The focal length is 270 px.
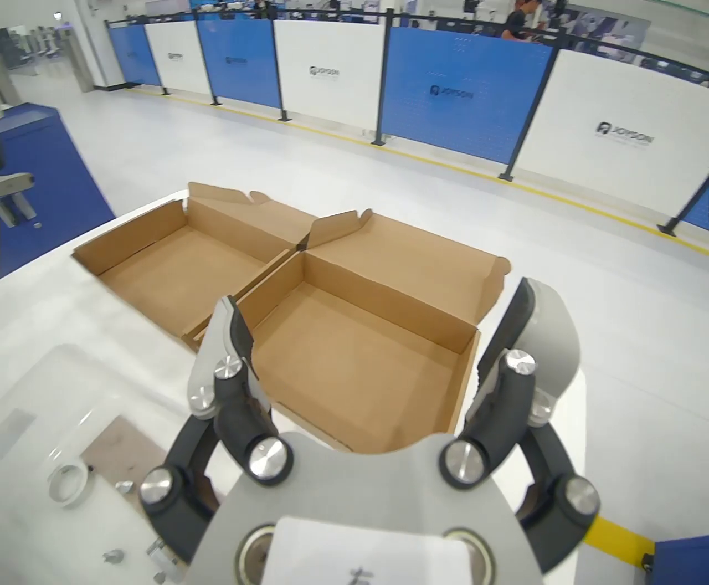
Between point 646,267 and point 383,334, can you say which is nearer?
point 383,334

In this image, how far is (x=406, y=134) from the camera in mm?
2884

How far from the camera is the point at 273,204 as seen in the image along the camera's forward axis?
2.535 feet

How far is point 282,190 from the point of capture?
2.189m

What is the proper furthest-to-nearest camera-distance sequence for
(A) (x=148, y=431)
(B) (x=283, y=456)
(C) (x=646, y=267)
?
(C) (x=646, y=267), (A) (x=148, y=431), (B) (x=283, y=456)

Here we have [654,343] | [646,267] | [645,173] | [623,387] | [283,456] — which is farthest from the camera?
[645,173]

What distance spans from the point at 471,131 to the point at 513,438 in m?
3.036

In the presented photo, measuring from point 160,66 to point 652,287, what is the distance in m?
6.750

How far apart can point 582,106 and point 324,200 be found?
2.129m

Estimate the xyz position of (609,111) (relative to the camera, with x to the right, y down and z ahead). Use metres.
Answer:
(1.850, -1.289, 1.925)

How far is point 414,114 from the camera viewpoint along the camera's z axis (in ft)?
8.853

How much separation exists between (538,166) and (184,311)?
2.979 meters

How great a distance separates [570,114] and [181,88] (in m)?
5.360

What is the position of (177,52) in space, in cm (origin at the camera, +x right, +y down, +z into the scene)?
(-284.1, -342.1, 364.5)

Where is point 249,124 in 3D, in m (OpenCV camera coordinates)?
(-1.500, -2.022, 3.345)

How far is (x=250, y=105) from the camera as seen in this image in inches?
150.27

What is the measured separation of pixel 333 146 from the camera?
296.0cm

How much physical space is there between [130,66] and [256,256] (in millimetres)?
6571

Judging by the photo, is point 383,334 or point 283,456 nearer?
point 283,456

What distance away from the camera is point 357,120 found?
3.061m

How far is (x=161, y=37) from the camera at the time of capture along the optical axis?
3.582m

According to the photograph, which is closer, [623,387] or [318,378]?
[318,378]

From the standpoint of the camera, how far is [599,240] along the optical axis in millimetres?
2027
